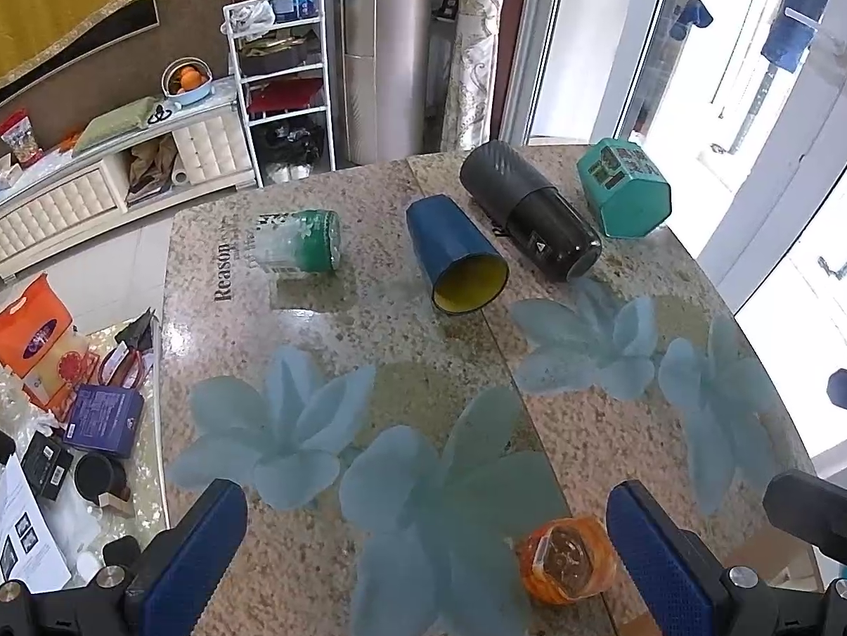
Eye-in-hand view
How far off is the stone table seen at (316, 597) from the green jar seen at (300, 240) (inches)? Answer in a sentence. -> The distance from the green jar seen at (300, 240) to the stone table seen at (316, 597) is 12.5 in.
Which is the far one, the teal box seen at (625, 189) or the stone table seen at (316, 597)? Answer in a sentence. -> Seen from the camera, of the teal box seen at (625, 189) and the stone table seen at (316, 597) the further one is the teal box.
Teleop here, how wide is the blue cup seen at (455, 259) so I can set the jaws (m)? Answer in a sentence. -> The width of the blue cup seen at (455, 259) is 0.067 m.
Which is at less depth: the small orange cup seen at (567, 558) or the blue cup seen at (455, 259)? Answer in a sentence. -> When the small orange cup seen at (567, 558) and the blue cup seen at (455, 259) are compared by distance to the camera, the closer is the small orange cup.
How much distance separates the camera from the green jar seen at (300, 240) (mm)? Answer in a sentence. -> The green jar seen at (300, 240) sits 391 mm from the camera.
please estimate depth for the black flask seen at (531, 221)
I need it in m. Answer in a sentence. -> The z-distance from the camera to the black flask seen at (531, 221) is 0.426 m.
